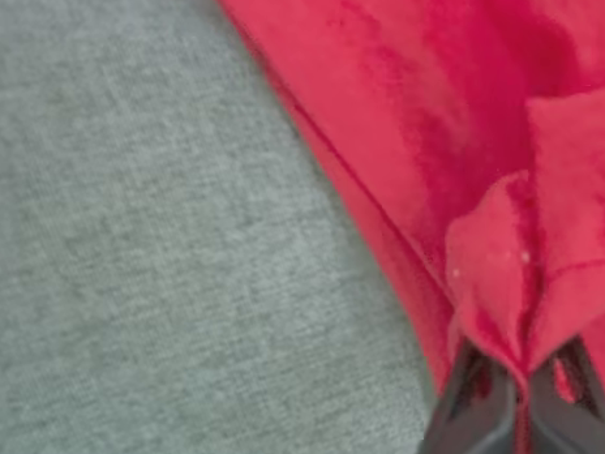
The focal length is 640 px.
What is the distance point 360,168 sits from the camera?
0.381 feet

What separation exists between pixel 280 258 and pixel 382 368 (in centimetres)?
2.7

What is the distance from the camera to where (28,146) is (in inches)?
4.46

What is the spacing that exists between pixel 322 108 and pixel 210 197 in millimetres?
24

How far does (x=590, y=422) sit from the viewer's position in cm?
7.1

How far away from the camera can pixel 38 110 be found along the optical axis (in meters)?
0.11

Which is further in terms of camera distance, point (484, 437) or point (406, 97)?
point (406, 97)

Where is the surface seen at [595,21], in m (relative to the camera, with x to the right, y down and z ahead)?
(0.056, -0.041, 0.117)

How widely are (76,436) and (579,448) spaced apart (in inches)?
3.07

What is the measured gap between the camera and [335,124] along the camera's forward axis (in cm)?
11.6

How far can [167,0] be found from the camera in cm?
11.7

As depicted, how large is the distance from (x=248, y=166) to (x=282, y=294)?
0.02 m

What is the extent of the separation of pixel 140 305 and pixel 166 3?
0.05 metres

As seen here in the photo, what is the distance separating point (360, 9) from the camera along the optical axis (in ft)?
0.38

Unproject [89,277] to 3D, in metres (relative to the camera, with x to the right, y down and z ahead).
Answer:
(-0.032, 0.008, 0.113)

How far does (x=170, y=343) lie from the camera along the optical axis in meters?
0.11

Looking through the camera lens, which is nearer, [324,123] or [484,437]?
[484,437]

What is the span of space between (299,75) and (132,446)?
66mm

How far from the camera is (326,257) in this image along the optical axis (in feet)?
0.39

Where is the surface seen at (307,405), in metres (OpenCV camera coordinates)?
(0.001, 0.031, 0.117)

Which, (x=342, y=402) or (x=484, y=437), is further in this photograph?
(x=342, y=402)
